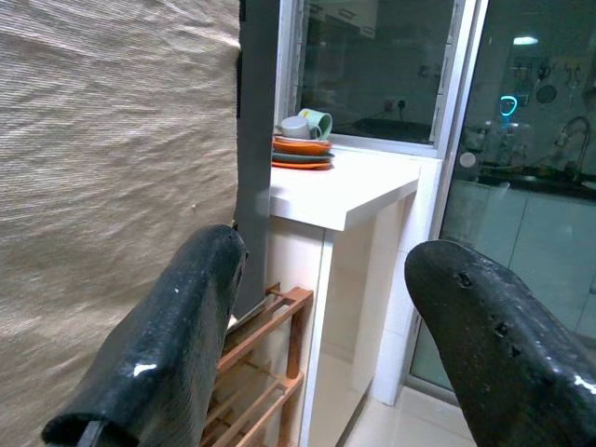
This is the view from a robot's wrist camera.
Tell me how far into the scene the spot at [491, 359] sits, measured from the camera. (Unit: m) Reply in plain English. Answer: Along the camera's viewing axis, the spot at [491, 359] is 0.066 meters out.
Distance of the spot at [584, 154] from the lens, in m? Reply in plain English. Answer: The spot at [584, 154] sits 1.009 meters from the camera.
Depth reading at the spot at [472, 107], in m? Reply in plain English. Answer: The distance between the lens and the spot at [472, 107] is 1.067 meters.
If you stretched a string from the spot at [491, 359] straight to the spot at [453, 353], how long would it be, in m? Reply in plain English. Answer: The segment joining the spot at [491, 359] and the spot at [453, 353] has a length of 0.013 meters.
